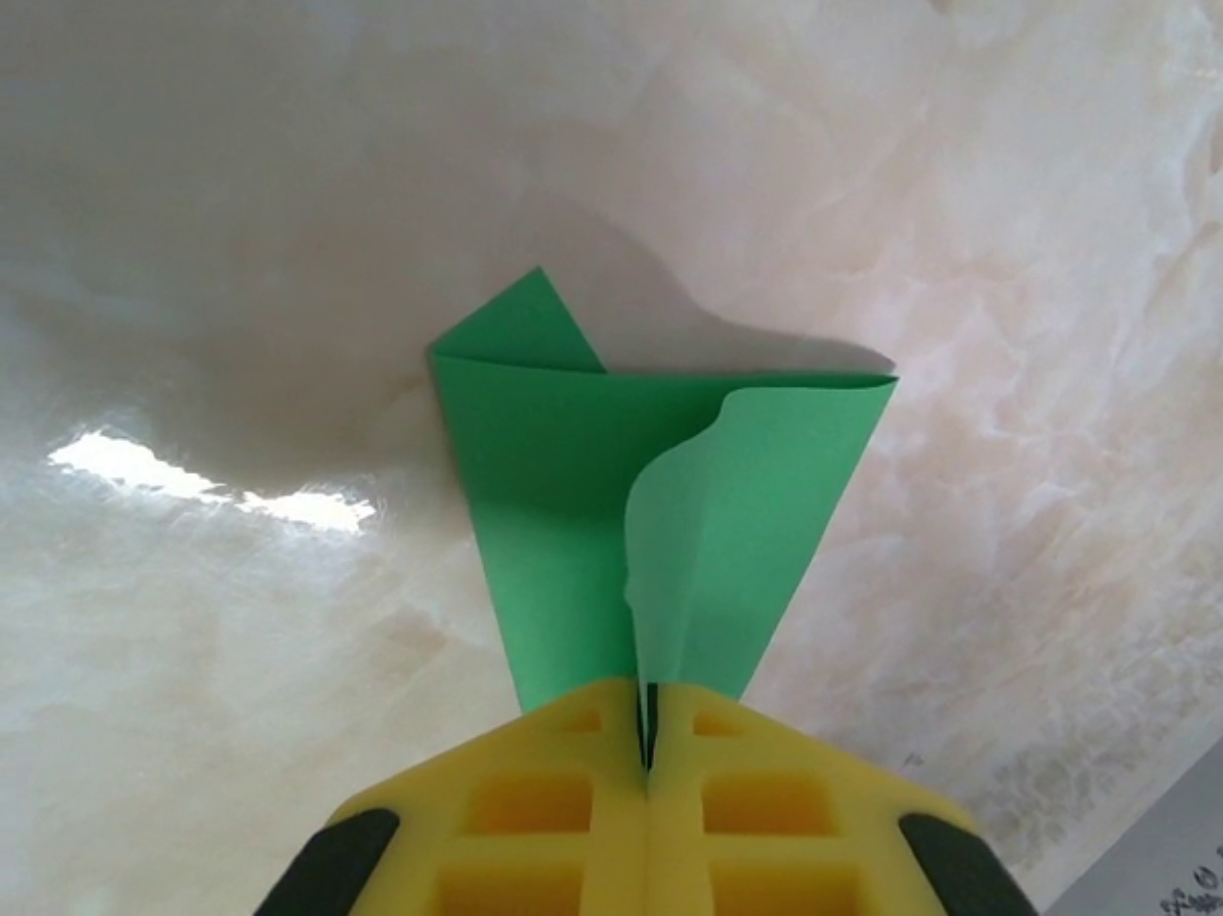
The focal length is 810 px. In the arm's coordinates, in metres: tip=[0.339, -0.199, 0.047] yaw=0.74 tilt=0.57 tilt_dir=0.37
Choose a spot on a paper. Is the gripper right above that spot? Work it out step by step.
Paper: pixel (543, 486)
Where the gripper would land: (538, 561)
Offset right in the picture ≈ 0.002 m
Offset up in the picture ≈ 0.014 m
Picture right, in the arm's axes = (cos(yaw), sin(yaw)) = (cos(0.74), sin(0.74)) = (0.738, 0.674)
Picture up, in the arm's axes = (-sin(yaw), cos(yaw)) = (-0.674, 0.738)
Move = offset right × picture right + offset up × picture up = 0.002 × (0.738, 0.674) + 0.014 × (-0.674, 0.738) = (-0.008, 0.012) m
New position = tip + move = (0.339, -0.199) + (-0.008, 0.012) = (0.331, -0.187) m
Distance to move = √((-0.008)² + 0.012²) = 0.014 m
Lined up (within 0.02 m)? 0.014 < 0.02, so yes
